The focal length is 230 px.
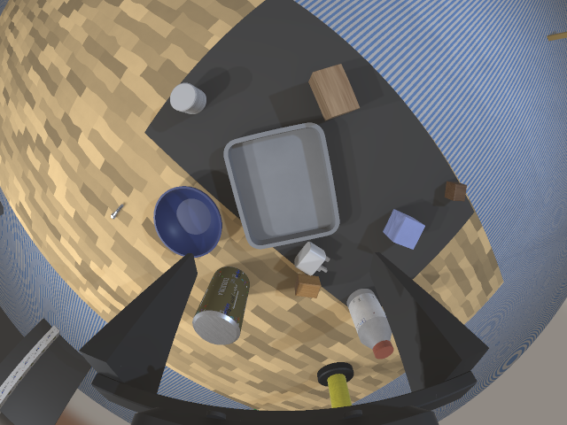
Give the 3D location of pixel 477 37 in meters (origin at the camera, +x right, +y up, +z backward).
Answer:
(1.089, 0.984, -0.698)

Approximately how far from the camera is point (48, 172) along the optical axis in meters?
0.317

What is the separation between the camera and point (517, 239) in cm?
106.2

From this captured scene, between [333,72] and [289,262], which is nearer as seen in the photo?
[333,72]

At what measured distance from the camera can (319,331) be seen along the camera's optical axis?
1.384ft

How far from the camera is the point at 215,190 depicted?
1.104ft

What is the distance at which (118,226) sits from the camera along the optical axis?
1.160 ft

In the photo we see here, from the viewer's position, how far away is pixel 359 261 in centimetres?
37.3

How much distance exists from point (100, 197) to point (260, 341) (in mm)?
428

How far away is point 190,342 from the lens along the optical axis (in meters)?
0.435

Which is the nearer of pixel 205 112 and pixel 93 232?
pixel 205 112

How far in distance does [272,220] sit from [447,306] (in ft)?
1.515

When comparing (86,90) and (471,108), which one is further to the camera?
(471,108)

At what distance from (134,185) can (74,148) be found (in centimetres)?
17.4

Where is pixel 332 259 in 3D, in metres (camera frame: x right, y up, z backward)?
(0.081, -0.078, -0.371)

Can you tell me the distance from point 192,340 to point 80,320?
71.42 inches

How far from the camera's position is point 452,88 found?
0.809 meters
